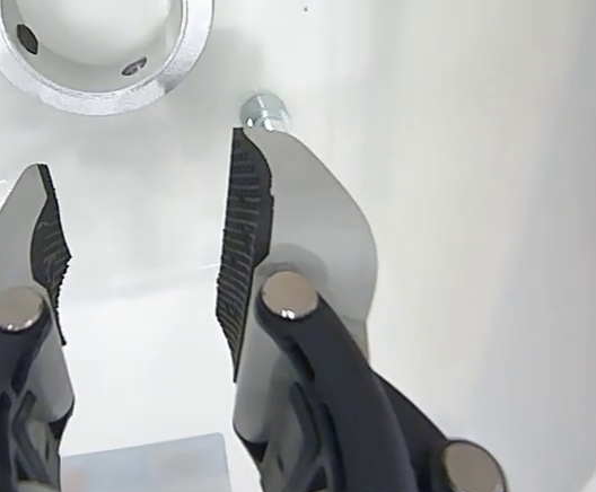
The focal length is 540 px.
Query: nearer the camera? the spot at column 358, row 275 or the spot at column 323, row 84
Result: The spot at column 358, row 275.
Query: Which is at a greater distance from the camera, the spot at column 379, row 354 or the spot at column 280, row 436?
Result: The spot at column 379, row 354.
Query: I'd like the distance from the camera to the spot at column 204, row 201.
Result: 15.8 centimeters.
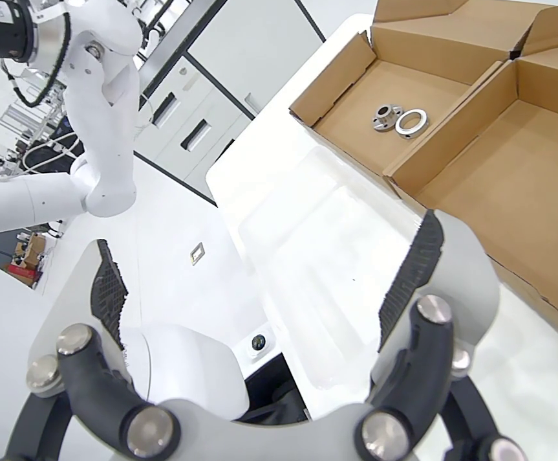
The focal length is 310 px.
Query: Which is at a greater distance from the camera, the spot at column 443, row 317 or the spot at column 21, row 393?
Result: The spot at column 21, row 393.
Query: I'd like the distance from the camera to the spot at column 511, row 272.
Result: 28.5 centimeters.
